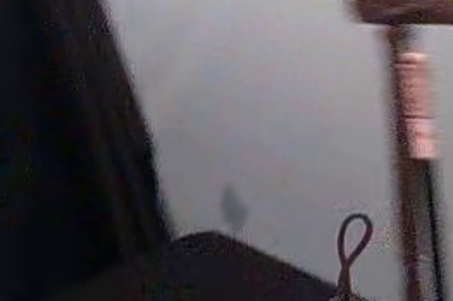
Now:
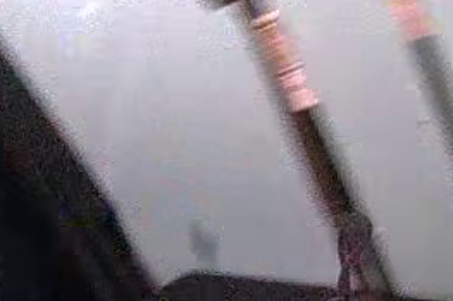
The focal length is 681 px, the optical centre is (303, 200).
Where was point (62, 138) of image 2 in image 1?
[120, 64]
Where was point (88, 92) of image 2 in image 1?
[161, 28]
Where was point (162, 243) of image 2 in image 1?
[190, 191]
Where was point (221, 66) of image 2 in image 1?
[310, 48]
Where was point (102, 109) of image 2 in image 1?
[170, 49]
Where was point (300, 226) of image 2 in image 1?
hidden
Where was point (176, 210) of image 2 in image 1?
[217, 169]
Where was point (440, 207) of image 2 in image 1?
out of view
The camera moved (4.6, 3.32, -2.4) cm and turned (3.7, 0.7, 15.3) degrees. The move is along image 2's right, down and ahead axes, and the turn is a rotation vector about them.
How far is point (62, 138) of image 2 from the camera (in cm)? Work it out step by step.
Same point in image 1: (120, 64)
Lens distortion: small
Corrected for the turn = (120, 64) rotated by (-3.7, -0.7, -15.3) degrees = (89, 162)
Shift in x = 89 - 62 = 27 px
Pixels from centre = 89 - 303 = -214 px
Depth = (focal length · move right - pixels from centre · move ahead) / shift = (681 · 4.6 - (-214) · (-2.4)) / 27 = (3132.6 - 513.6) / 27 = 2619 / 27 = 97.0 cm
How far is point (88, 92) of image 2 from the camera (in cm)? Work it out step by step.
Same point in image 1: (161, 28)
Lens distortion: small
Corrected for the turn = (161, 28) rotated by (-3.7, -0.7, -15.3) degrees = (120, 117)
Shift in x = 120 - 88 = 32 px
Pixels from centre = 120 - 303 = -183 px
Depth = (focal length · move right - pixels from centre · move ahead) / shift = (681 · 4.6 - (-183) · (-2.4)) / 32 = (3132.6 - 439.2) / 32 = 2693.4 / 32 = 84.2 cm
